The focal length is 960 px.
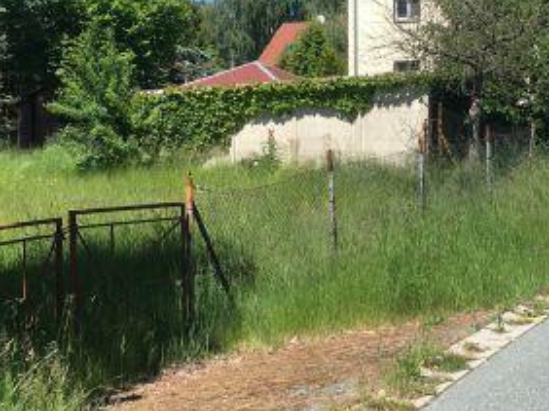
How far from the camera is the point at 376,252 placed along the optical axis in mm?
10473

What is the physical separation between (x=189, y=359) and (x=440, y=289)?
8.58 ft

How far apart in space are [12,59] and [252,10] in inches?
1471

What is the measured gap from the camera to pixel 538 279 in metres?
10.1

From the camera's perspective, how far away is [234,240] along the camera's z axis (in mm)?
10987

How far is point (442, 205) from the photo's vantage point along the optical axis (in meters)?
13.1

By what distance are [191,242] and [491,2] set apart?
11236 mm

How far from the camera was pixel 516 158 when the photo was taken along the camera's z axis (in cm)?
1816

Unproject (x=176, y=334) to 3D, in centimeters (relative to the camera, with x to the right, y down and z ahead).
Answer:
(-86, 114, 891)

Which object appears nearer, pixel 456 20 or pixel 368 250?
pixel 368 250

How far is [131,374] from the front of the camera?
8247mm

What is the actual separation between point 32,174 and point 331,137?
7.52 meters

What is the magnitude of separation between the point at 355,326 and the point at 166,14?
34.8 meters

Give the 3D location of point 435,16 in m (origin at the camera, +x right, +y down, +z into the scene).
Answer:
(3.61, -4.25, 21.10)

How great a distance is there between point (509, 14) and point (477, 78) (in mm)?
1803

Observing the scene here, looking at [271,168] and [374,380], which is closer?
[374,380]

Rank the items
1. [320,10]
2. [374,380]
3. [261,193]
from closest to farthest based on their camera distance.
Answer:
[374,380] → [261,193] → [320,10]

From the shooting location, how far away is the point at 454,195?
14047 mm

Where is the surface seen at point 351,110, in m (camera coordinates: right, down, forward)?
(2.01, -2.49, 24.85)

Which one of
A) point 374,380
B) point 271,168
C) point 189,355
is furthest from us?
point 271,168

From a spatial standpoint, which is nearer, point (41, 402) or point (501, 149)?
point (41, 402)

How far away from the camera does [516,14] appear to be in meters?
18.7

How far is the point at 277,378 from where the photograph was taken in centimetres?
773
